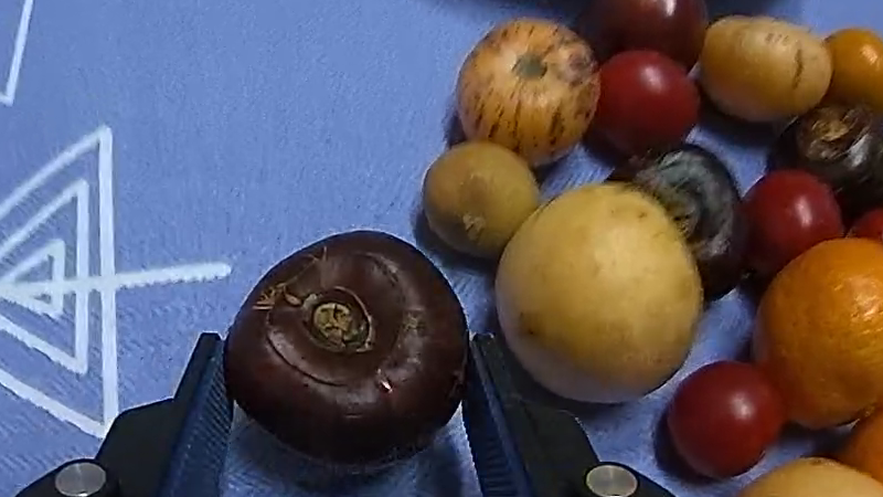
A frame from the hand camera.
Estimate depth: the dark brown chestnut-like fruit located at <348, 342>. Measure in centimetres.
11.1 cm

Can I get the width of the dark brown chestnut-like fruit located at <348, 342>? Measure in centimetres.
4.1 cm

